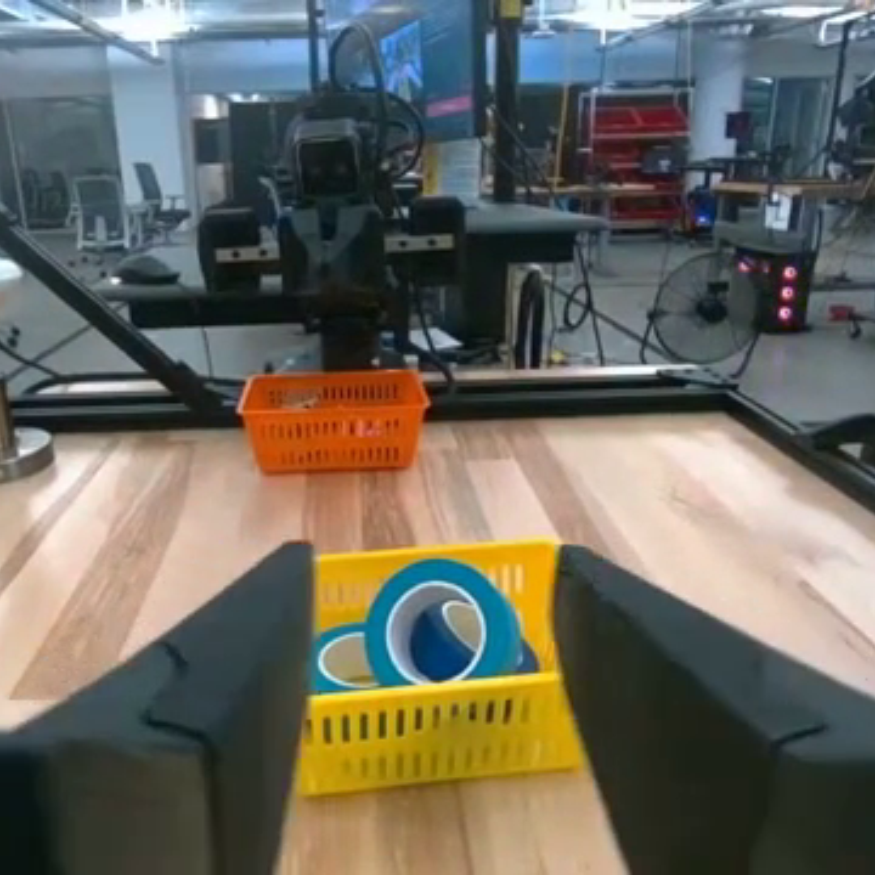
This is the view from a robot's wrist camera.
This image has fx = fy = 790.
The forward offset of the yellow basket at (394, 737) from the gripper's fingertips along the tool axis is 0.149 m.
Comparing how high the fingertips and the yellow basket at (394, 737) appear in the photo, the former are higher.
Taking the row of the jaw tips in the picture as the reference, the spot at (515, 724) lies below it.
